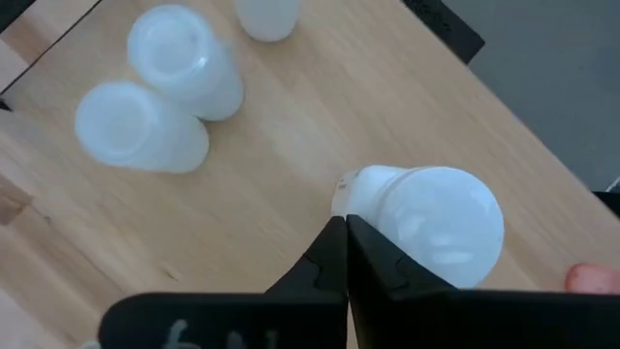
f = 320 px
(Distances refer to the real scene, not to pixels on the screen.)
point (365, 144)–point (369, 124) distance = 1 cm
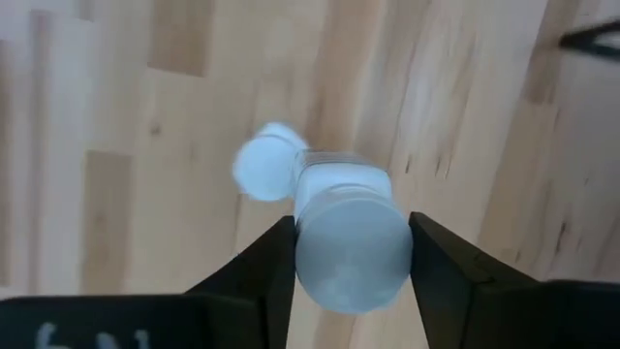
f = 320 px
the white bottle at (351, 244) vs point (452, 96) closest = the white bottle at (351, 244)
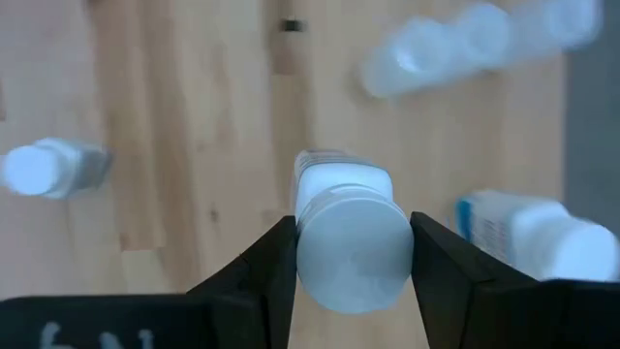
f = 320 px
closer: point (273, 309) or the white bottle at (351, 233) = point (273, 309)
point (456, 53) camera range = 16 cm
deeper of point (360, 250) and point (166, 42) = point (166, 42)
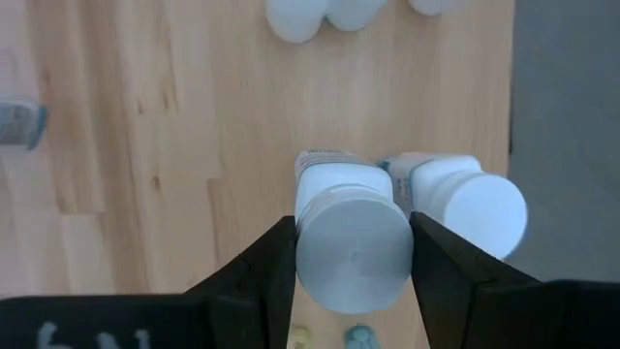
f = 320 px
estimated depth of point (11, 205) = 32 cm
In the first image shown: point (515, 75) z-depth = 95 cm
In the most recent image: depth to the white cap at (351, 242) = 9 cm
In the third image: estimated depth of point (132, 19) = 32 cm
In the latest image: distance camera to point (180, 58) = 32 cm
